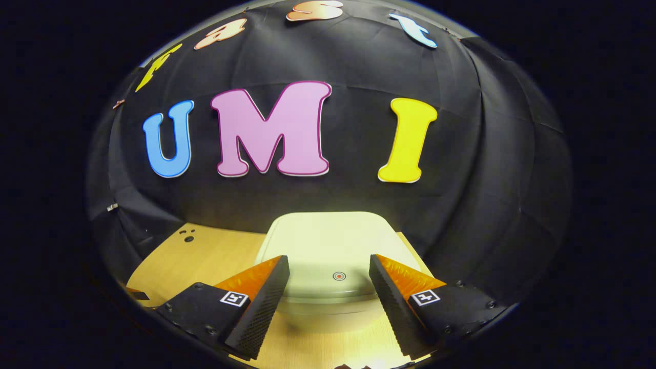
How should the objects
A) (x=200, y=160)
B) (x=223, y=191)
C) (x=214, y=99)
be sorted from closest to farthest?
(x=214, y=99) → (x=200, y=160) → (x=223, y=191)

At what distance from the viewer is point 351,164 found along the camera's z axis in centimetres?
45.7

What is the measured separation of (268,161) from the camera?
437 millimetres

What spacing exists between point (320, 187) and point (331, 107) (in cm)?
26.4

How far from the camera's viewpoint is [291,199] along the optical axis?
521 mm

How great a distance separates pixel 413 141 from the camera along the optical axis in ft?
1.36

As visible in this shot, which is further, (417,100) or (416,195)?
(416,195)

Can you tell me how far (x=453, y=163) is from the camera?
45.3 centimetres

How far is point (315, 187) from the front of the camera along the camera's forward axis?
1.626 feet

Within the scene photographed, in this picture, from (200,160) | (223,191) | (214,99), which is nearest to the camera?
(214,99)

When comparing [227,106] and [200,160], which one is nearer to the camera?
[227,106]

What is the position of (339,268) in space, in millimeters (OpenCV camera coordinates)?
(12, 96, 159)

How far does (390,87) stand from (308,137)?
282mm

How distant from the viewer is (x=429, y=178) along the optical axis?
485mm

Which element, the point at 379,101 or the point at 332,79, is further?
the point at 379,101

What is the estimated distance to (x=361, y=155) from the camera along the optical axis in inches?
17.44

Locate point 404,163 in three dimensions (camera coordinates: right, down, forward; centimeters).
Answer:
(22.9, -9.4, 45.5)

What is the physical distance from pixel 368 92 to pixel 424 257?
88.8 cm

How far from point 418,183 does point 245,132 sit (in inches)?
22.29

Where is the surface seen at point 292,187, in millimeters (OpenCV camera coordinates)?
(-110, -11, 492)

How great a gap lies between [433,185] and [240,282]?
613mm

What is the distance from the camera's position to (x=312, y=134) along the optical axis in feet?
1.33

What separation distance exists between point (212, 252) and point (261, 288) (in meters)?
0.63
